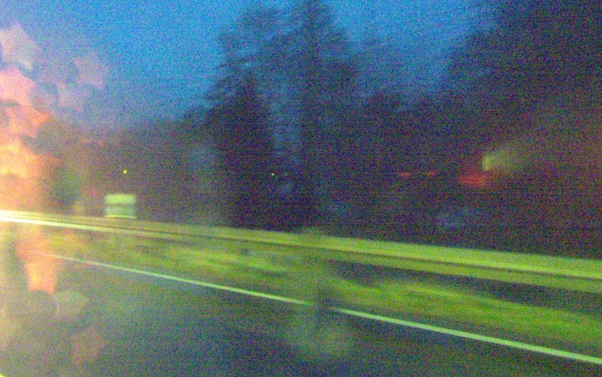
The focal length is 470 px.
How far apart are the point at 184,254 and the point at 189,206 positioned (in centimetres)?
1846

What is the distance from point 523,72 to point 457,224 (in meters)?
13.7

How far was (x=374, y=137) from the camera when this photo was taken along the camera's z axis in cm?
2994

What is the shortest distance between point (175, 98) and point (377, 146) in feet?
91.9

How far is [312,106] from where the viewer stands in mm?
47685

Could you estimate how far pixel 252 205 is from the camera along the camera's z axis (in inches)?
2525

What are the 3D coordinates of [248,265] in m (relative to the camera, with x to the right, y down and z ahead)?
(-5.52, 7.77, 49.28)

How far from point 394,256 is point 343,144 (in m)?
7.75

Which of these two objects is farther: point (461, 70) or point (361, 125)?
point (461, 70)

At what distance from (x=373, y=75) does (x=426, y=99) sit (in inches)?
268

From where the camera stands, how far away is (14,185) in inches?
1952

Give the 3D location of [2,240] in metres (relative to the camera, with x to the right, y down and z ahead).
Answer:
(-7.83, 1.35, 11.53)

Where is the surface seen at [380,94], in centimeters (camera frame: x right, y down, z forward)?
(478, -561, 2979)

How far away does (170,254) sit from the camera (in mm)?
40765

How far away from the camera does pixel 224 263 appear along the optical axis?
4003 cm

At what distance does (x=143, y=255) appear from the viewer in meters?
43.2

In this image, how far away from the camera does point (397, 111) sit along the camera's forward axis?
28331 millimetres

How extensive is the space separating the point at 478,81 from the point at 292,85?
53.9 feet

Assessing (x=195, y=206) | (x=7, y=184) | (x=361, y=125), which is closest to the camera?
(x=361, y=125)

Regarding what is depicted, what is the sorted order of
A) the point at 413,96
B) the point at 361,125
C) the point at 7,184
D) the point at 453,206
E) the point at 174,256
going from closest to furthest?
the point at 361,125
the point at 413,96
the point at 453,206
the point at 174,256
the point at 7,184

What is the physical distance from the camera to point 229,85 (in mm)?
55760

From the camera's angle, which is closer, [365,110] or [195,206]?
[365,110]
